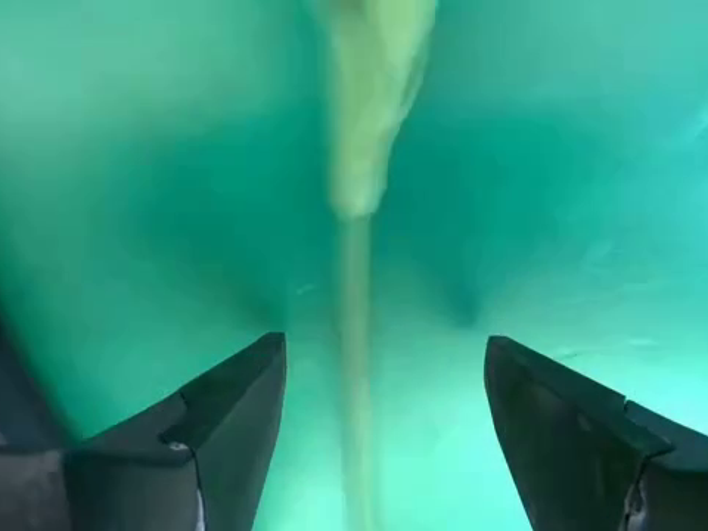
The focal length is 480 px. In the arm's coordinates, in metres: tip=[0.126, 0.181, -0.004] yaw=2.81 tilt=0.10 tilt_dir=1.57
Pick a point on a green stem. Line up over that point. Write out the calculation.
Green stem: at (353, 266)
Where the gripper would land: (386, 336)
Gap right in the image ~ -0.008 m
Gap up in the image ~ 0.018 m
Image right, in the arm's axes = (cos(yaw), sin(yaw)) = (cos(2.81), sin(2.81)) = (-0.946, 0.326)
Image up, in the arm's axes = (-sin(yaw), cos(yaw)) = (-0.326, -0.946)
Move = gap right * image right + gap up * image up = -0.008 * (-0.946, 0.326) + 0.018 * (-0.326, -0.946) = (0.002, -0.020) m
Target = tip + move = (0.126, 0.181) + (0.002, -0.020) = (0.128, 0.161) m
Length of the move = sqrt(0.002**2 + (-0.020)**2) = 0.02010 m
Already lined up (within 0.02 m)? 0.02010 >= 0.02, so no
